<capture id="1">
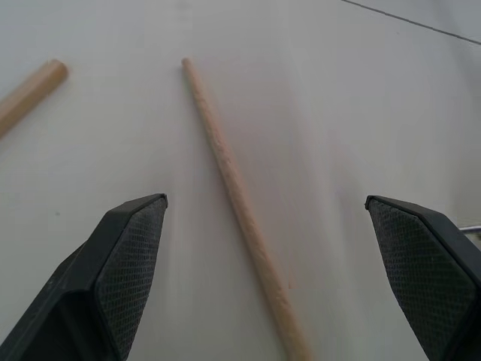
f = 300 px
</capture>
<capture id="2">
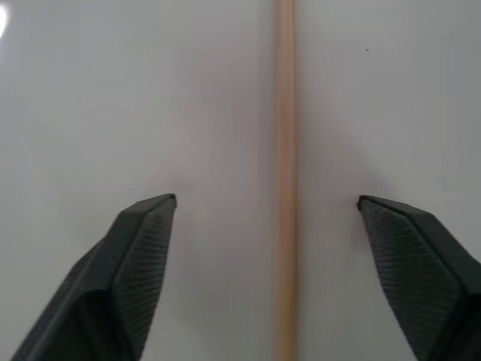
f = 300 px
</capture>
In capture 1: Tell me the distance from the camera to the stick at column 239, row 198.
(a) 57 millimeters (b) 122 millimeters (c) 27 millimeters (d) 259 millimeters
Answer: (b)
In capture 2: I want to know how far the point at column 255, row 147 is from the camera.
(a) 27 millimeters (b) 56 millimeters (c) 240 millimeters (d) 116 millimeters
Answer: (d)
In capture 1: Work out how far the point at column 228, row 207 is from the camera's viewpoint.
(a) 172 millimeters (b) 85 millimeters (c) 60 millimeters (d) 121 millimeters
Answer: (d)
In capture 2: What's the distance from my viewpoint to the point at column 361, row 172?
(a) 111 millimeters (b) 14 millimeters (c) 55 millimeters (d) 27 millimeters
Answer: (a)
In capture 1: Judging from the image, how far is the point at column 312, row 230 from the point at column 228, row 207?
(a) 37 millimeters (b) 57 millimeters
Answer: (a)
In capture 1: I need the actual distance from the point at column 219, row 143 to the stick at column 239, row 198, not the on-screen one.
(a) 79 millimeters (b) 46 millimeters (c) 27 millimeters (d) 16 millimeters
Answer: (c)
